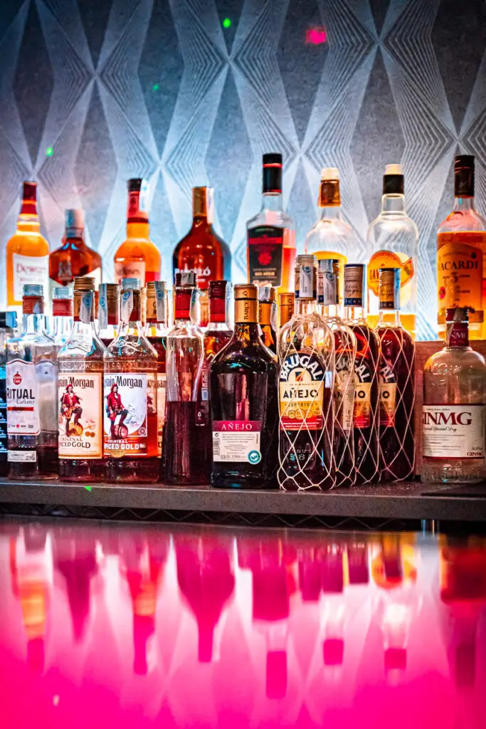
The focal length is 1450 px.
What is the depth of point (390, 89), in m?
2.148
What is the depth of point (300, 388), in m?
1.804
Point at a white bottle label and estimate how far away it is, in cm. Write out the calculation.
Pixel: (80, 416)
Endpoints: (80, 372), (81, 457)
Apparent span = √((81 − 80)² + (457 − 372)²) = 85 px
Real span ≈ 11.1 cm
Distance from the camera = focal length × real span ÷ apparent span = 1450 × 11.1 ÷ 85 = 189.4 cm
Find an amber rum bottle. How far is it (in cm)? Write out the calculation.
Pixel: (395, 384)
Endpoints: (391, 268), (399, 480)
Apparent span = √((399 − 391)² + (480 − 268)²) = 212 px
Real span ≈ 28.1 cm
Distance from the camera = focal length × real span ÷ apparent span = 1450 × 28.1 ÷ 212 = 192.2 cm
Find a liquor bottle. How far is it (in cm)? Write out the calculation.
Pixel: (306, 391)
Endpoints: (306, 255), (306, 489)
Apparent span = 489 − 255 = 234 px
Real span ≈ 29.2 cm
Distance from the camera = focal length × real span ÷ apparent span = 1450 × 29.2 ÷ 234 = 180.9 cm
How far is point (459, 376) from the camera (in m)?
1.892
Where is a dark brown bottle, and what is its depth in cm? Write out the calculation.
Pixel: (245, 403)
Endpoints: (243, 488), (245, 285)
Apparent span = √((245 − 243)² + (488 − 285)²) = 203 px
Real span ≈ 25.5 cm
Distance from the camera = focal length × real span ÷ apparent span = 1450 × 25.5 ÷ 203 = 182.1 cm
